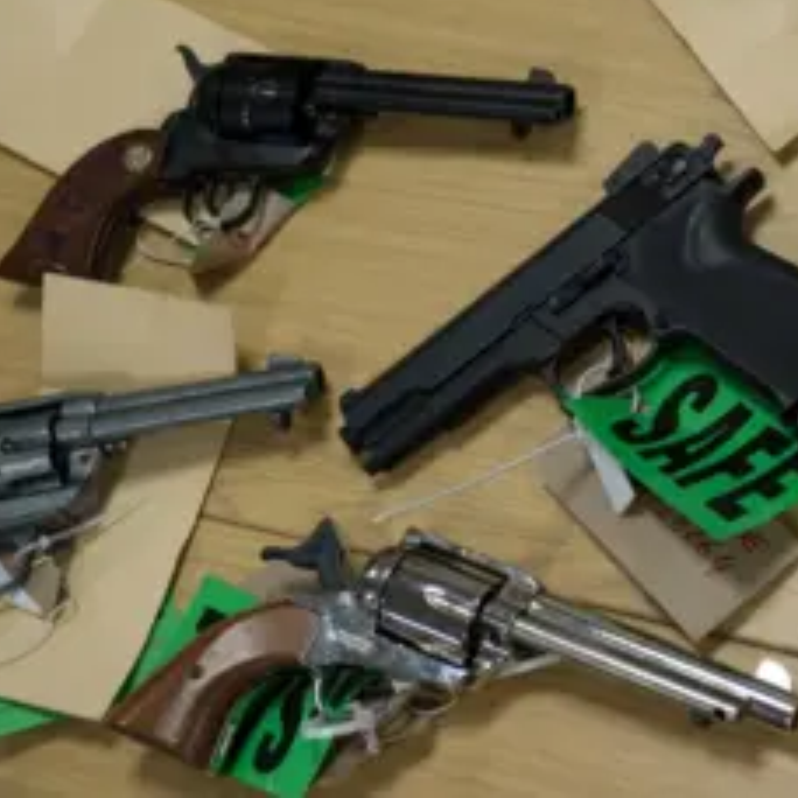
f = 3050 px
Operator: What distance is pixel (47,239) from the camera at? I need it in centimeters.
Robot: approximately 134.8 cm
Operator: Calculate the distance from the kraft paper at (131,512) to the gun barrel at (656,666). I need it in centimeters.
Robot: approximately 26.4 cm
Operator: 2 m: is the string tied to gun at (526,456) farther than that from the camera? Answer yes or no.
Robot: no
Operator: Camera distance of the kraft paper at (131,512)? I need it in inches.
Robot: approximately 51.5 in
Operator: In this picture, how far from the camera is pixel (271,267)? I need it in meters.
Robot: approximately 1.330 m
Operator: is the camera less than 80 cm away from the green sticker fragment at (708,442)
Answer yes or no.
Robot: no
